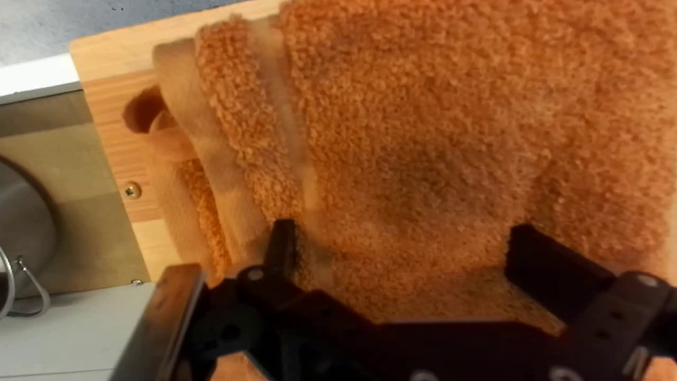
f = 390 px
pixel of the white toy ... not in view
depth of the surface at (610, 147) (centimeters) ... 12.1
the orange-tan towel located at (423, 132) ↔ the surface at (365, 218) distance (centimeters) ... 3.5
